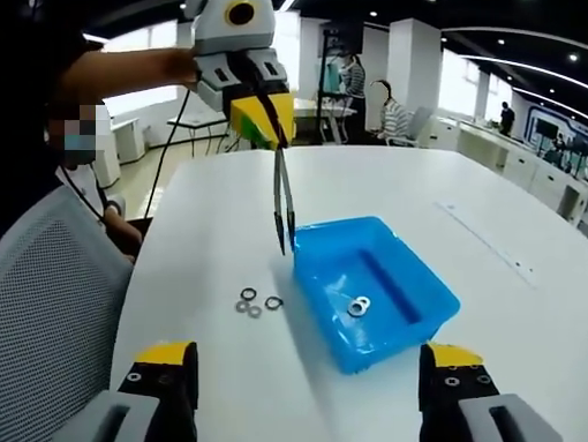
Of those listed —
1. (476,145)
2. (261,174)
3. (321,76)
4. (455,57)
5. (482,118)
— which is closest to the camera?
(261,174)

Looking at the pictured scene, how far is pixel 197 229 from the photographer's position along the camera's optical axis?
375mm

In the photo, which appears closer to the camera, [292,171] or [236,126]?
[236,126]

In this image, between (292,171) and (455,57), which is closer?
(292,171)

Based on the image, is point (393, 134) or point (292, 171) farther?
point (393, 134)

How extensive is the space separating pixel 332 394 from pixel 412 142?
228.8 cm

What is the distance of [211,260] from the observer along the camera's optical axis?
1.020 ft

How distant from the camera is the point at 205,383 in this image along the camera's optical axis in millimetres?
167

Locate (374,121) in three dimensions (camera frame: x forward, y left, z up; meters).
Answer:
(2.307, -0.816, 1.050)

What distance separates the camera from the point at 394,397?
0.501ft

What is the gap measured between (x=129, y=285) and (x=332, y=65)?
1979mm

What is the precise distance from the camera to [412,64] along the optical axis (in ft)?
10.271

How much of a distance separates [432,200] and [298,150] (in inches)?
17.81

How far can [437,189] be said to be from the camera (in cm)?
53.1

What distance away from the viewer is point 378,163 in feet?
2.241

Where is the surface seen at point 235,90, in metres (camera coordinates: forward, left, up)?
(0.167, 0.046, 0.101)

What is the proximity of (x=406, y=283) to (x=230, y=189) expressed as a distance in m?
0.388

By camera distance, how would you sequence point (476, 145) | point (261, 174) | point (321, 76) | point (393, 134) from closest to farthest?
point (261, 174) < point (321, 76) < point (393, 134) < point (476, 145)

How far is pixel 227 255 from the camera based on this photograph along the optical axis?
1.048 feet

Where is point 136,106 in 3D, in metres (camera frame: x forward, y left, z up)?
(3.352, 2.836, 2.073)

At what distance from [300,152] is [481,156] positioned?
3006 millimetres

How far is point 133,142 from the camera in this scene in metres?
3.209

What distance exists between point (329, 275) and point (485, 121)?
18.753 ft
